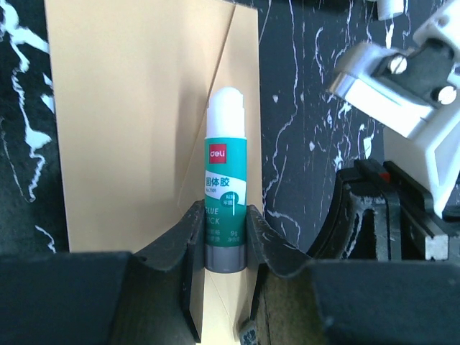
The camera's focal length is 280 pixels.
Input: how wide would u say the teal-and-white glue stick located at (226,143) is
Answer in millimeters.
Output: 18 mm
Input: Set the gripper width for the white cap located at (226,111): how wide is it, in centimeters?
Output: 1.7 cm
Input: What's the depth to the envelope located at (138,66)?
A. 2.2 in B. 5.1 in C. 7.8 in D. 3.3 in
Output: B
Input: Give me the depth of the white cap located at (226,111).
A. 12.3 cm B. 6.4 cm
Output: A
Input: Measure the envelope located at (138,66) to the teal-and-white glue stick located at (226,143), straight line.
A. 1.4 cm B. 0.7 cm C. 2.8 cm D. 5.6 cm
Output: D
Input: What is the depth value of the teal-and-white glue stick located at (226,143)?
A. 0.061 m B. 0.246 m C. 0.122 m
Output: C
